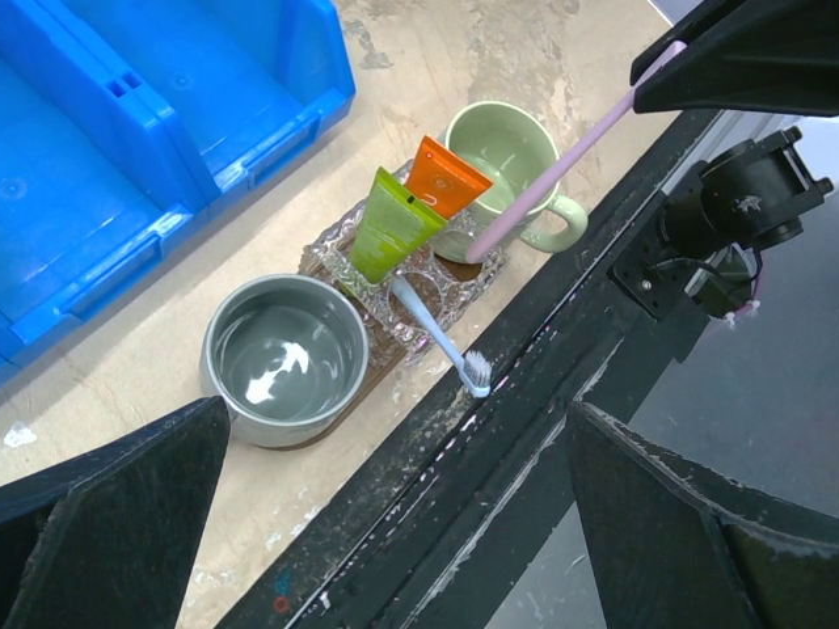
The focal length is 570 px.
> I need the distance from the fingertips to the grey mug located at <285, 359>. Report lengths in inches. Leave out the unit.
10.4
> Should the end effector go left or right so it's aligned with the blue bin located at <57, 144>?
left
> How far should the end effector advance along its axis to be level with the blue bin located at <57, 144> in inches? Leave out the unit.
11.5
